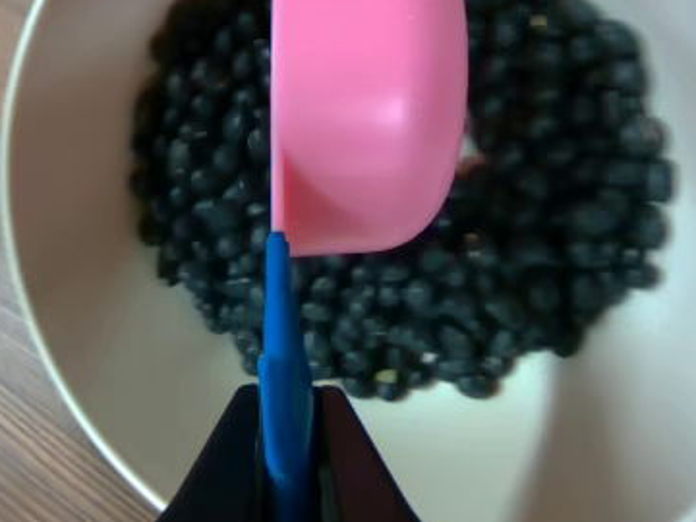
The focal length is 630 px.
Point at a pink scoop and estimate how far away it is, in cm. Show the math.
Pixel: (370, 20)
Opposite edges: (271, 74), (466, 74)
Span in the image = 466 − 271 = 195 px
Actual span ≈ 3.7 cm
Depth = focal length × actual span / span in the image = 630 × 3.7 / 195 = 12.0 cm
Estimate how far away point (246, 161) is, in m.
0.179
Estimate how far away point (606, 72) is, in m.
0.148
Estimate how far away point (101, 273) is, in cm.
17.2
